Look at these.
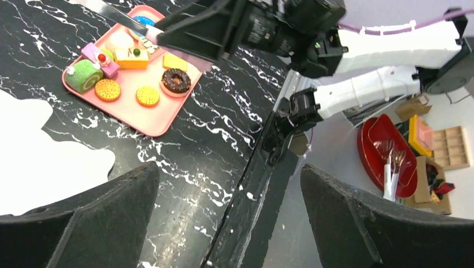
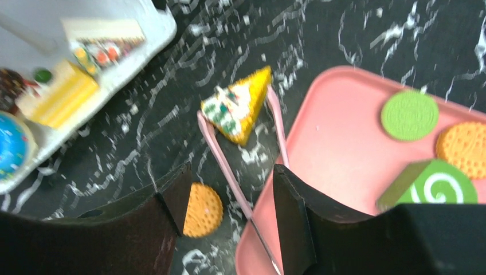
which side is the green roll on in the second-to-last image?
left
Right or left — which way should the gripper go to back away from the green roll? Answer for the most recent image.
left
